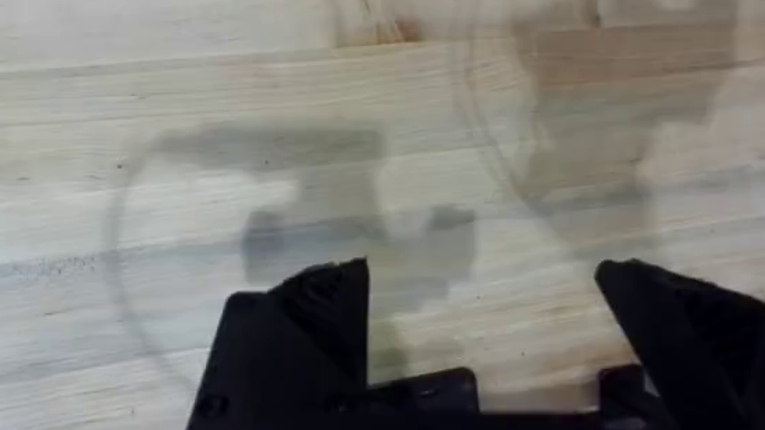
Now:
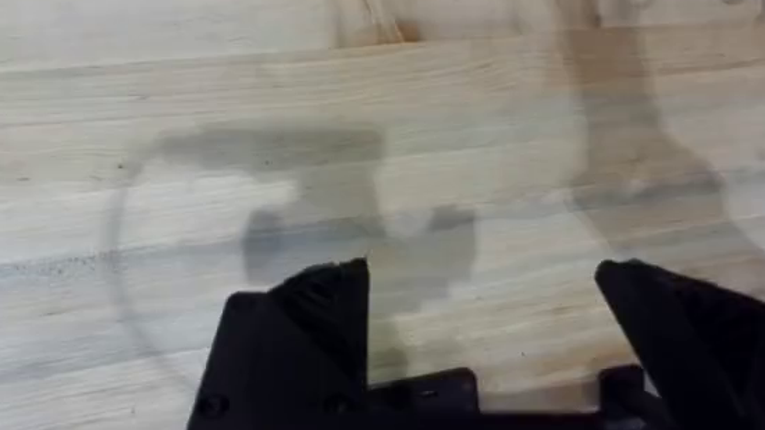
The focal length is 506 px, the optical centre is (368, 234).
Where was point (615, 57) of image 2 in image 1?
[615, 57]
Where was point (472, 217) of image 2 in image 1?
[471, 217]
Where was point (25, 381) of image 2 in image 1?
[25, 381]
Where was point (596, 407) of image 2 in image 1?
[595, 406]
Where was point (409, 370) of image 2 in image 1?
[409, 370]
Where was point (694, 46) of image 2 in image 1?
[694, 46]
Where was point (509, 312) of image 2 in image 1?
[509, 312]
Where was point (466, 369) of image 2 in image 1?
[466, 369]
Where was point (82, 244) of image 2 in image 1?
[82, 244]
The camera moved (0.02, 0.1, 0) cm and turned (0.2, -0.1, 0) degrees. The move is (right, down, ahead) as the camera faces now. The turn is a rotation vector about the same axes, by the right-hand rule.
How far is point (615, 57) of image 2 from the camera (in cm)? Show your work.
In image 1: (615, 57)
Lens distortion: small
Corrected for the turn = (615, 57) rotated by (-0.2, 0.1, 0) degrees = (616, 59)
Disparity in y = 59 - 57 = 2 px, too small to triangulate
Depth ≈ 45.5 cm
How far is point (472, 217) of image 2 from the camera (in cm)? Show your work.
In image 1: (471, 217)
Lens distortion: small
Corrected for the turn = (471, 217) rotated by (-0.2, 0.1, 0) degrees = (472, 219)
Disparity in y = 219 - 217 = 2 px, too small to triangulate
Depth ≈ 44.8 cm
